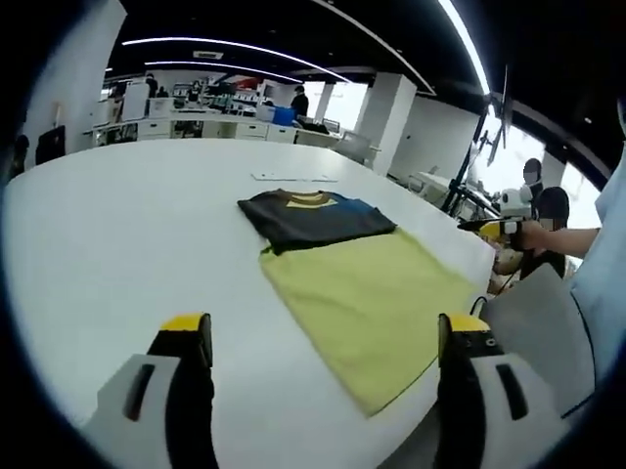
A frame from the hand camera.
(1) Which one is more in the foreground, the spot at pixel (x=219, y=241) or the spot at pixel (x=284, y=136)?
Solution: The spot at pixel (x=219, y=241).
(2) What is the distance between the camera and the spot at pixel (x=396, y=282)?
Solution: It's roughly 0.30 m from the lens.
(3) For this image, determine the depth of the spot at pixel (x=381, y=60).
Solution: It's roughly 3.11 m from the lens.
(4) Estimate the distance between the camera and the spot at pixel (x=349, y=66).
Solution: I'd say 4.05 m.
(5) Find the depth of the spot at pixel (x=307, y=243).
Solution: Its depth is about 0.32 m.
(6) Depth to the spot at pixel (x=433, y=80), please.
Solution: Looks like 3.15 m.
(7) What's the spatial distance between the spot at pixel (x=284, y=136) and the spot at pixel (x=349, y=66)?
Solution: That's roughly 3.67 m.
(8) Report the point-to-point distance between the spot at pixel (x=219, y=241) and the spot at pixel (x=381, y=60).
Solution: roughly 4.80 m
